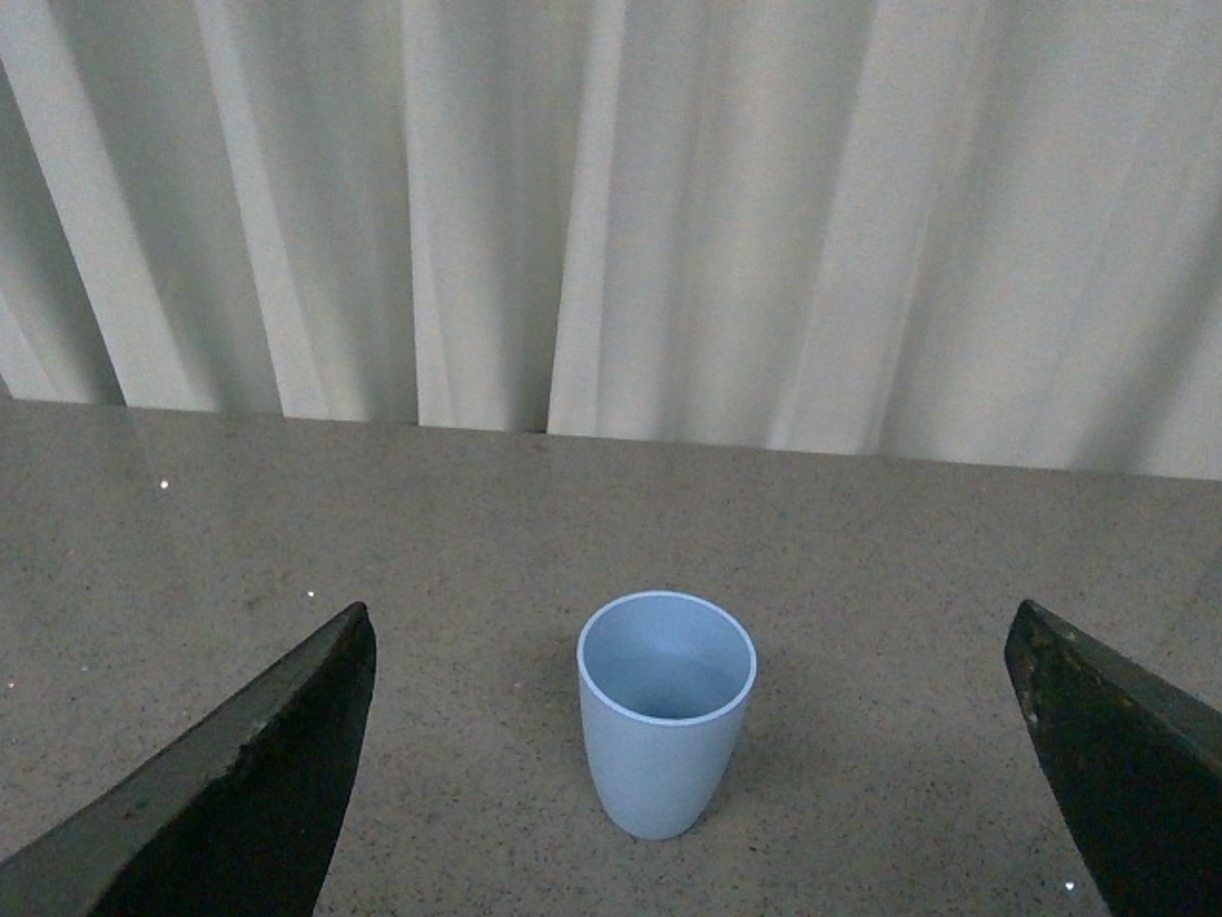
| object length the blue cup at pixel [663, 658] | 11.2 cm. |
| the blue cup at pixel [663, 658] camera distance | 38.1 cm. |
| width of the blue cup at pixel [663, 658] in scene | 6.7 cm. |
